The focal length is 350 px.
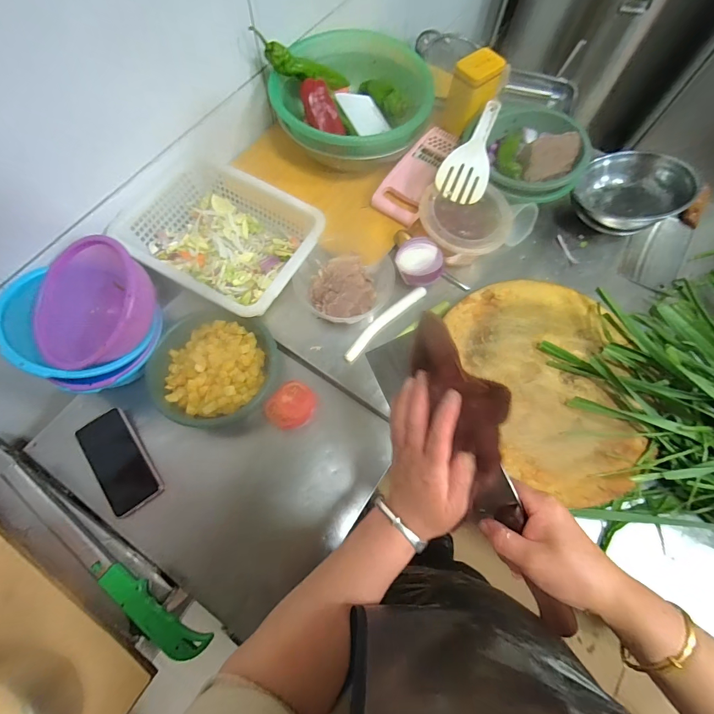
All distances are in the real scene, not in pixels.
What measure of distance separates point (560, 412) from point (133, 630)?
2.204 ft

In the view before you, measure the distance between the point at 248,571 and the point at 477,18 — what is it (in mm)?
2143

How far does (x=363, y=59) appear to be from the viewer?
82.5cm

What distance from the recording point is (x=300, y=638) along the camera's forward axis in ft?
0.969

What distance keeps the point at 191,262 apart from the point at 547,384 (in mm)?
651

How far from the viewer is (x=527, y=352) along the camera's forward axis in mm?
585

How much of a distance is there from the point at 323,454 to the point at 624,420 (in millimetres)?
473

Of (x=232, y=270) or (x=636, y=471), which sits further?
(x=232, y=270)

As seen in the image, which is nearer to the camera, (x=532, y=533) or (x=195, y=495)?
(x=532, y=533)

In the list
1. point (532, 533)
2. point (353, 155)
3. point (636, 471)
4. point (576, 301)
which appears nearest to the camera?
point (532, 533)

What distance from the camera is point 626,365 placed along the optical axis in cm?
57.5

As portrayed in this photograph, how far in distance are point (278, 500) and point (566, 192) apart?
0.784m

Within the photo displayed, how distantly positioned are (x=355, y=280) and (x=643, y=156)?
611 mm

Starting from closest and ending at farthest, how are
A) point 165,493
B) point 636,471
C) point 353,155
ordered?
point 636,471
point 165,493
point 353,155

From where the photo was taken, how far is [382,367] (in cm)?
37.5

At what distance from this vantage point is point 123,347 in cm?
53.0

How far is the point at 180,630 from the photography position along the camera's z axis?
462 millimetres

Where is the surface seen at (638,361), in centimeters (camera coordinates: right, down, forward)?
(44.3, 0.7, 55.6)

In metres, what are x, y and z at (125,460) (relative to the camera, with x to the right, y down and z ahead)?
(-0.366, 0.163, 0.557)

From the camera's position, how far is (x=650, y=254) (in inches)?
28.97

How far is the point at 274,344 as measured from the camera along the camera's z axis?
1.935ft

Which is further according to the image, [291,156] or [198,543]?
[291,156]

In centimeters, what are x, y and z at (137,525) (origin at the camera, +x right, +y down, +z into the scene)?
(-33.4, 25.6, 53.8)
